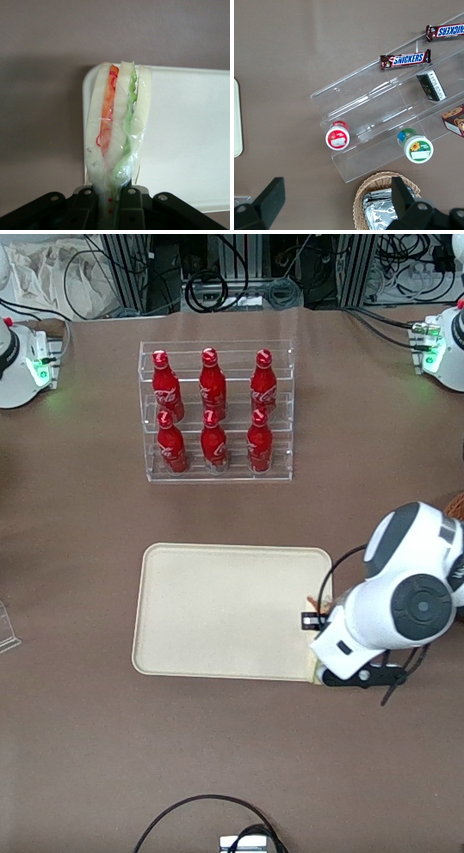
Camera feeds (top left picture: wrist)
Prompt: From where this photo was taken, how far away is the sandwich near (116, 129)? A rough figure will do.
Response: 13 cm

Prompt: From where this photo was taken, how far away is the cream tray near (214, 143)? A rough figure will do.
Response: 31 cm

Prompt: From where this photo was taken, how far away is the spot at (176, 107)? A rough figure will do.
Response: 28 cm

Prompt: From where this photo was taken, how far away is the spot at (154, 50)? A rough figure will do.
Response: 25 cm

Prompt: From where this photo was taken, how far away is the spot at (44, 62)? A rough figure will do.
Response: 25 cm

